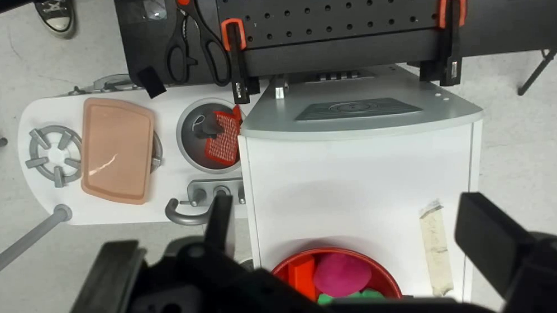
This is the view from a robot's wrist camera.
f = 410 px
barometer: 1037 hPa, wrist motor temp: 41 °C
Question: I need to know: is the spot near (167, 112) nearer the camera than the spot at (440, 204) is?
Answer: no

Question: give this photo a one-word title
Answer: kitchenette

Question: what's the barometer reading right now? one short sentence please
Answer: the barometer reads 1037 hPa.

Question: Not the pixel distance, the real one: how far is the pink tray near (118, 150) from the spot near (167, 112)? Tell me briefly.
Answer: Roughly 13.4cm in a straight line.

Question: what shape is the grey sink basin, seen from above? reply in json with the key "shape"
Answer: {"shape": "round"}

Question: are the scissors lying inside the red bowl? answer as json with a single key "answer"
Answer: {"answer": "no"}

